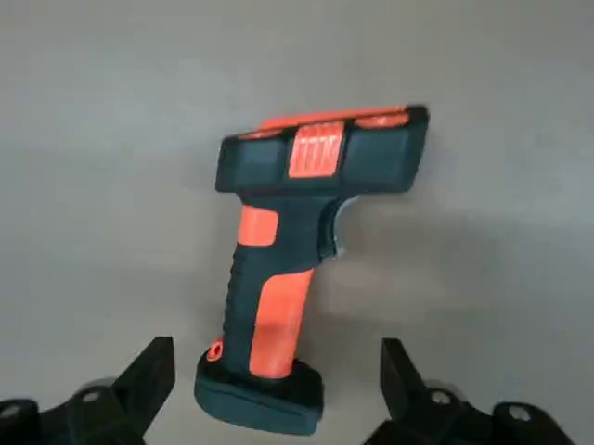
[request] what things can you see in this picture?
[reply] an orange and dark handheld scanner, two black gripper fingers, a grey surface
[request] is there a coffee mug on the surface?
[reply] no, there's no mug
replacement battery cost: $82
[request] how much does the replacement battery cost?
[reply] the replacement battery costs $82.
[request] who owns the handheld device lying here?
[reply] can't tell from the photo
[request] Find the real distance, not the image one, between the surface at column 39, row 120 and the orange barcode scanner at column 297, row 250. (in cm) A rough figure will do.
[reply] Looks like 18 centimeters.
